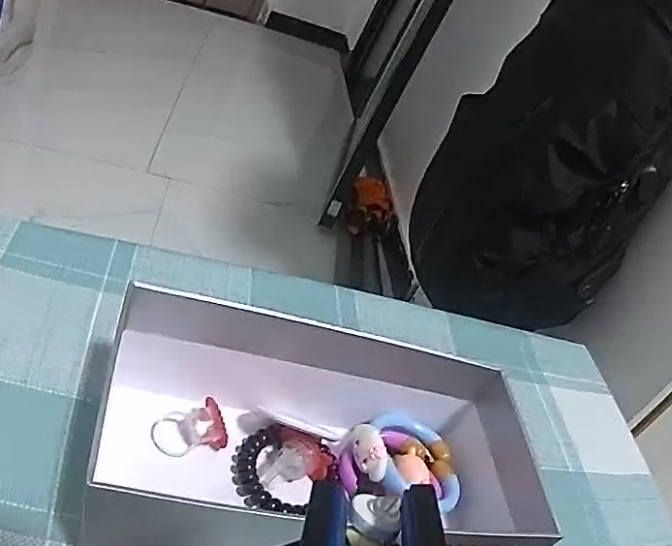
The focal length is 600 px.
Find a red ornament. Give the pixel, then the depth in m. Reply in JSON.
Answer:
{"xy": [189, 431], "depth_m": 0.249}

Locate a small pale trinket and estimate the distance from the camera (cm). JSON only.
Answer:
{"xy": [371, 516], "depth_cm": 11.7}

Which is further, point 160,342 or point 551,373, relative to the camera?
point 551,373

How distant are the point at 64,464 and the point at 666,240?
1.877 ft

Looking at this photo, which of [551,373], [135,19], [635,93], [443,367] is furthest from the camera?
[135,19]

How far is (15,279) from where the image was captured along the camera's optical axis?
0.28m

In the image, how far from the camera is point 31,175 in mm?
1032

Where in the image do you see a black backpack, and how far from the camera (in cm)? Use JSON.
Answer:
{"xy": [565, 153], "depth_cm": 52.5}

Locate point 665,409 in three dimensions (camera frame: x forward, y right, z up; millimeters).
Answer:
(530, 336, -131)

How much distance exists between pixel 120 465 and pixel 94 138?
114.5 cm

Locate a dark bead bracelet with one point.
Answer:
(264,472)

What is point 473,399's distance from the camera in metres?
0.29

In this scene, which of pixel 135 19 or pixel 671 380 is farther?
pixel 135 19

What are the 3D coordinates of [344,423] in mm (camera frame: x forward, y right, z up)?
(288, 4, -74)

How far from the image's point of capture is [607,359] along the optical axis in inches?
23.30

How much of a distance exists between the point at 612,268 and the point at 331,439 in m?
0.45

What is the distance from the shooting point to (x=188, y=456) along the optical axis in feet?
0.81

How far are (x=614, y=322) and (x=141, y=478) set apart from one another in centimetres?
53.3

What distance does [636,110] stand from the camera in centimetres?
47.2

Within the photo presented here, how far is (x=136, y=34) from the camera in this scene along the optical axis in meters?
1.78

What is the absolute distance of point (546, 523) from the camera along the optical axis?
0.22 meters
